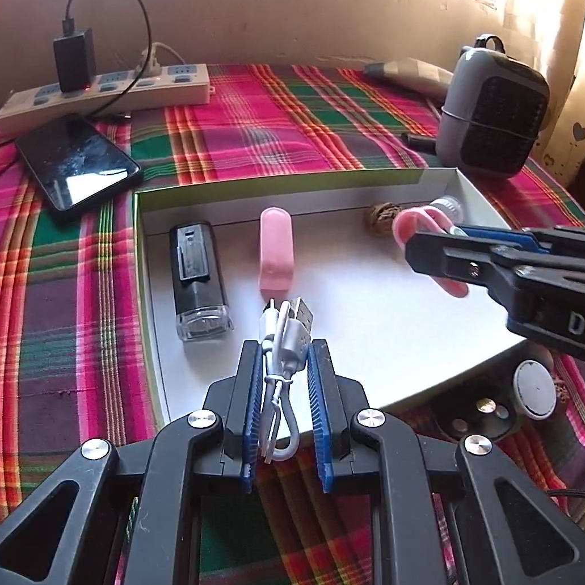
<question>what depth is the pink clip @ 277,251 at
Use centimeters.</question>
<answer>18</answer>
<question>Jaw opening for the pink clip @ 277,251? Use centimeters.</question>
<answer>2</answer>
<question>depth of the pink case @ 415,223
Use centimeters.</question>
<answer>15</answer>
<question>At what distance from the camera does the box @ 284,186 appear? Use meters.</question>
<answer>0.21</answer>
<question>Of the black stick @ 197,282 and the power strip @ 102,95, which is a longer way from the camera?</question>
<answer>power strip</answer>
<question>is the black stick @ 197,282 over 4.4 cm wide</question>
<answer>No.</answer>
